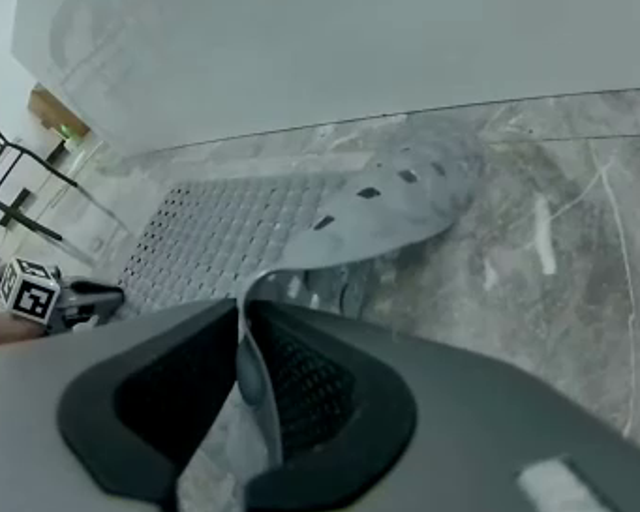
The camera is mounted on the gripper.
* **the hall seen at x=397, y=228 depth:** Hall not found
